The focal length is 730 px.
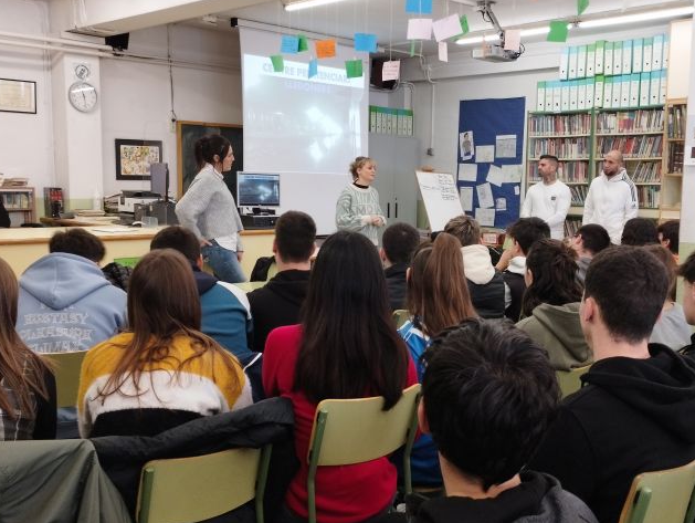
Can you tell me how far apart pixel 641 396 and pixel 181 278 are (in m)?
1.19

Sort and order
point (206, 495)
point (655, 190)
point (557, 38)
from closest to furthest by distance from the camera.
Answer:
point (206, 495), point (557, 38), point (655, 190)

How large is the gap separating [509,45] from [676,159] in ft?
10.5

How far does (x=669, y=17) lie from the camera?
745cm

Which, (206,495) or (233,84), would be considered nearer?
(206,495)

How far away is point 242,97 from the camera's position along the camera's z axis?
927 centimetres

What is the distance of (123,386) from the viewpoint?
5.93 ft

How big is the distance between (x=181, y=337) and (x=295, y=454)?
1.43 feet

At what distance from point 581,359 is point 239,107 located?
8219 millimetres

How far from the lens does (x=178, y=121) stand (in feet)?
30.7

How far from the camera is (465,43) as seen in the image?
9352 mm

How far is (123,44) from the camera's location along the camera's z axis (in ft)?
28.5

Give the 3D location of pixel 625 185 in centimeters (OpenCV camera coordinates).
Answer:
(264, -72, 674)

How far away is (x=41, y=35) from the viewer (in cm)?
838

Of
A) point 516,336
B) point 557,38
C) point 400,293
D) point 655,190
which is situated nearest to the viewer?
point 516,336

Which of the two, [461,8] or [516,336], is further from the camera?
[461,8]

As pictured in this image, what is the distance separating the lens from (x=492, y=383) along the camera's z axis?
37.1 inches

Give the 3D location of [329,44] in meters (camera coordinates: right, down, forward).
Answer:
(-0.14, -1.84, 6.27)

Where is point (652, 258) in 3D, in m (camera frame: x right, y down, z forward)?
(0.72, -0.01, 1.67)

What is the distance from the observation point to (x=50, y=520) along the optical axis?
1.32 meters

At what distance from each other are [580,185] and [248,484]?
24.3ft

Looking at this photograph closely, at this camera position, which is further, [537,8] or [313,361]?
[537,8]

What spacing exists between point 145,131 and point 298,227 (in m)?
6.73
